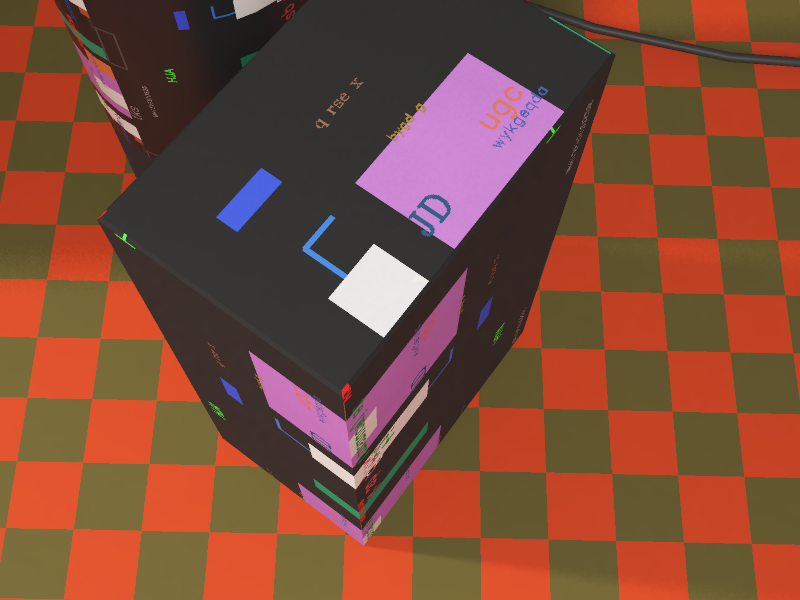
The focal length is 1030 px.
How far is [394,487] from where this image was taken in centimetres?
31.9

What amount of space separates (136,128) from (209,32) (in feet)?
0.22

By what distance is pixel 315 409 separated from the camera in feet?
0.69

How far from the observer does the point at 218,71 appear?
0.969ft

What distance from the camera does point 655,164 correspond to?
395 mm

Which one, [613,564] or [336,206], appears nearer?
[336,206]

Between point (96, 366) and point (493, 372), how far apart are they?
5.51 inches

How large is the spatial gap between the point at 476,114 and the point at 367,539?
174 mm

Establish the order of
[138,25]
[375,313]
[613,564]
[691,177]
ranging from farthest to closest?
[691,177]
[613,564]
[138,25]
[375,313]

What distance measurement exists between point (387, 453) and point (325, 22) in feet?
0.37

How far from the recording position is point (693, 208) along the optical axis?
388 mm

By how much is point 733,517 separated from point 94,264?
242 mm

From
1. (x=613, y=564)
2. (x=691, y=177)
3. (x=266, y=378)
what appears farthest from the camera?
(x=691, y=177)

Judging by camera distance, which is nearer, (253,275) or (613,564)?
(253,275)

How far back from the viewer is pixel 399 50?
0.708ft

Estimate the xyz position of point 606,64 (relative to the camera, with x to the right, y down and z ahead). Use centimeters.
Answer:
(4.3, -4.9, 21.6)

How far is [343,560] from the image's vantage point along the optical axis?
33.7 cm

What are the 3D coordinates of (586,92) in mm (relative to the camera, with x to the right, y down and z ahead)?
(39, -43, 214)

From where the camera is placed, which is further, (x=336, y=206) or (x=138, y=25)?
(x=138, y=25)

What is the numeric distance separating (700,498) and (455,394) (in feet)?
0.32

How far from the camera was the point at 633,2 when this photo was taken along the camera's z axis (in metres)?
0.42

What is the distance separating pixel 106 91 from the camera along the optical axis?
1.059 ft

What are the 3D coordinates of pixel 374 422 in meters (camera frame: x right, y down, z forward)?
(-0.006, 0.027, 0.228)
